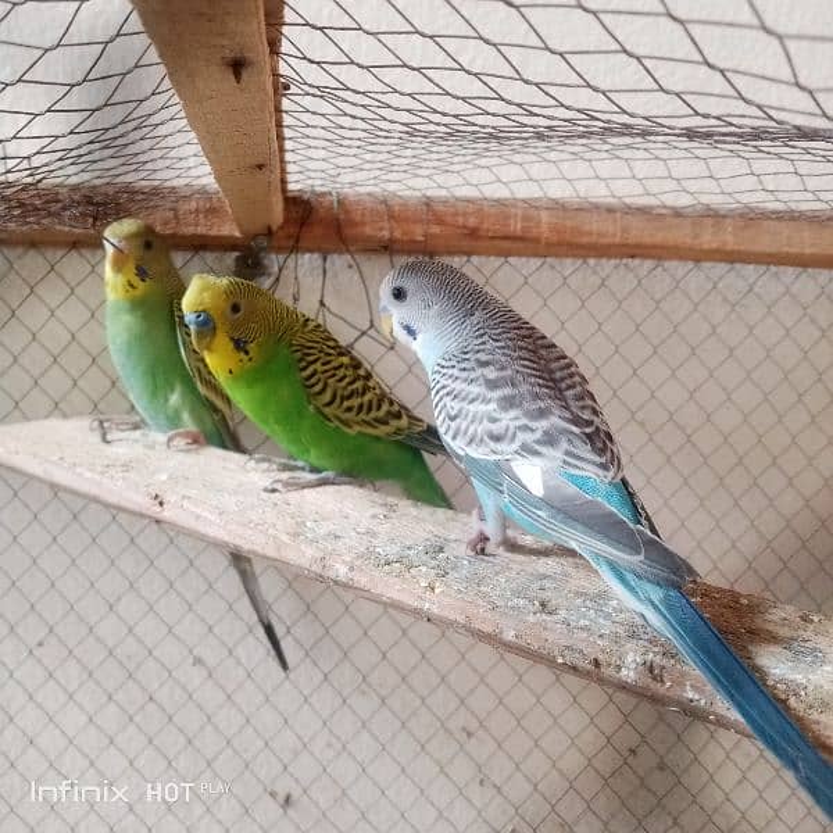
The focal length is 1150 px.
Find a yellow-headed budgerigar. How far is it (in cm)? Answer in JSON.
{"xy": [165, 360], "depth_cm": 41.1}
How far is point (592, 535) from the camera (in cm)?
27.8
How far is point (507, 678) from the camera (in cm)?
49.5
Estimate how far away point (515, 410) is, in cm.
30.5
